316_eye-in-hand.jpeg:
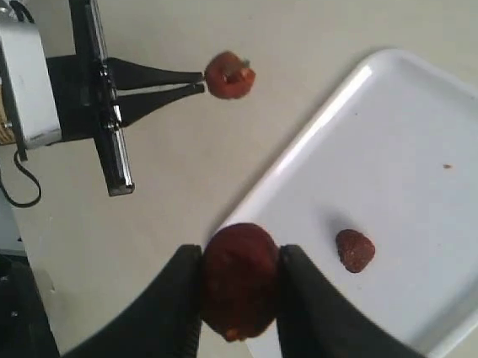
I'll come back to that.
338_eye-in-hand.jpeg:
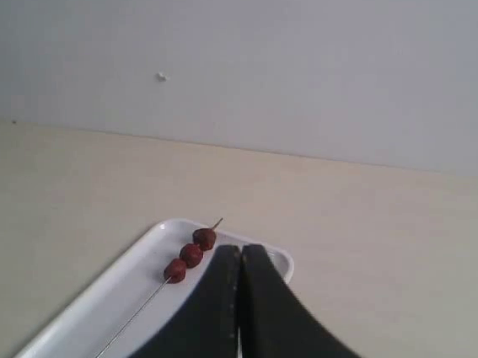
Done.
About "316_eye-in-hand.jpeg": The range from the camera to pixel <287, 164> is 38.5 centimetres.
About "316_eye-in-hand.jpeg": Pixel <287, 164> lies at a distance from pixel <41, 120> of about 20.8 centimetres.
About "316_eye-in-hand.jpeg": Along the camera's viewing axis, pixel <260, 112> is 43.0 centimetres out.
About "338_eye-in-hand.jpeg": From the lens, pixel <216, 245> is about 51.6 centimetres away.
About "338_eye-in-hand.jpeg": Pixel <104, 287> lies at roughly 47.5 centimetres from the camera.
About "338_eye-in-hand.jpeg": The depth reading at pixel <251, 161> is 68.1 centimetres.
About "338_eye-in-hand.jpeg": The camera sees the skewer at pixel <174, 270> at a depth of 46.4 centimetres.
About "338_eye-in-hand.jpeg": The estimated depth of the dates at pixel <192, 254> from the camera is 47.9 centimetres.
